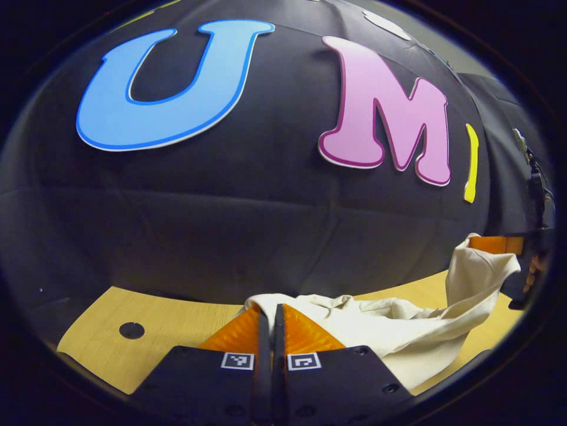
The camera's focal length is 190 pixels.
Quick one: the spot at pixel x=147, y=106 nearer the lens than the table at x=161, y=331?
Yes
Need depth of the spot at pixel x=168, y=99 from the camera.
0.164 metres
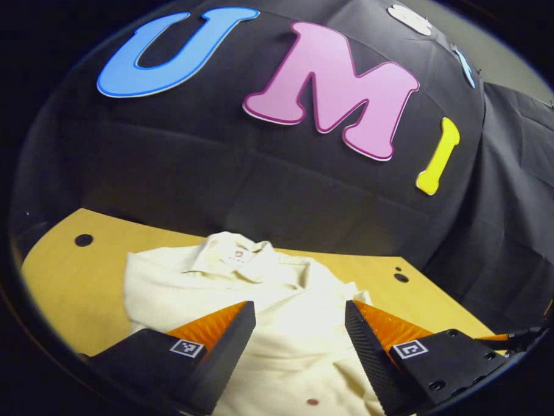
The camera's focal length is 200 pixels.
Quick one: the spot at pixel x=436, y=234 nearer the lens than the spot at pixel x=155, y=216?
No
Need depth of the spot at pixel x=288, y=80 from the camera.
0.281 metres
